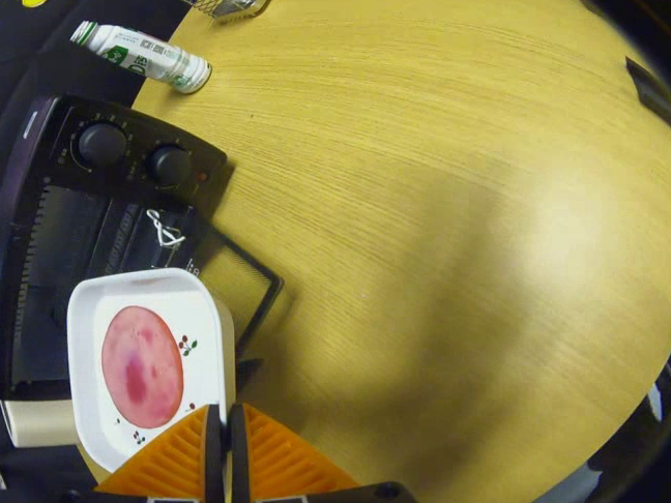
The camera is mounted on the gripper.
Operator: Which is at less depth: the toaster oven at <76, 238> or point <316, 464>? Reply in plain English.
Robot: In the depth comparison of the toaster oven at <76, 238> and point <316, 464>, the closer one is point <316, 464>.
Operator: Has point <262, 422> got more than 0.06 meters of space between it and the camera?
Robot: yes
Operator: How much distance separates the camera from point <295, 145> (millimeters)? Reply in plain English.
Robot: Point <295, 145> appears at a camera distance of 303 millimeters.
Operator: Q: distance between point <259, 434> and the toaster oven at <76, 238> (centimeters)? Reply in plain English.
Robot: The Euclidean distance from point <259, 434> to the toaster oven at <76, 238> measures 24.1 centimeters.
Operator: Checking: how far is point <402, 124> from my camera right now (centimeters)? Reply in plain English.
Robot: The distance from the camera to point <402, 124> is 25.2 centimeters.
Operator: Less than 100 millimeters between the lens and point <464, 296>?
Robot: no
